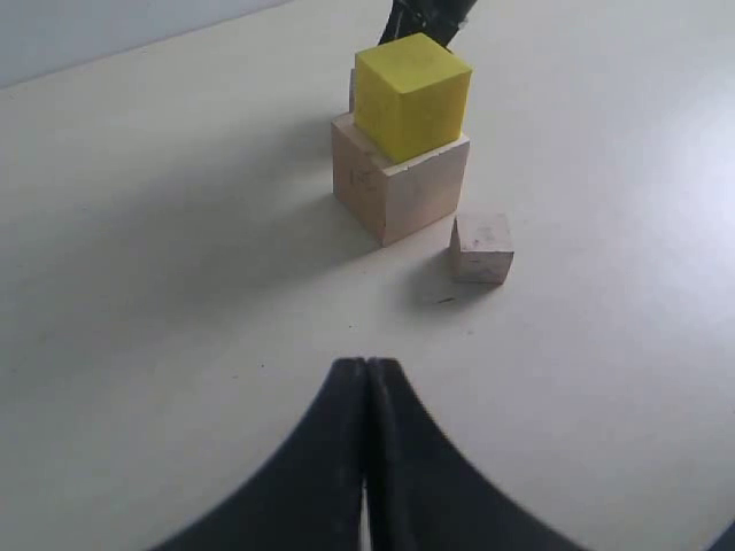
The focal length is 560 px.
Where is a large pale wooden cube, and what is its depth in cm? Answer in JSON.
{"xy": [396, 200], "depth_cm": 43.5}
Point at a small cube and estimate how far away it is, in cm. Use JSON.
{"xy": [480, 247], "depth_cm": 42.1}
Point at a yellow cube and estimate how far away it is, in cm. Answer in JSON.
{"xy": [411, 80], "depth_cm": 38.2}
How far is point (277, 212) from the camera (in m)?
0.495
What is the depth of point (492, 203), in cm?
50.7
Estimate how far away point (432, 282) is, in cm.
44.7
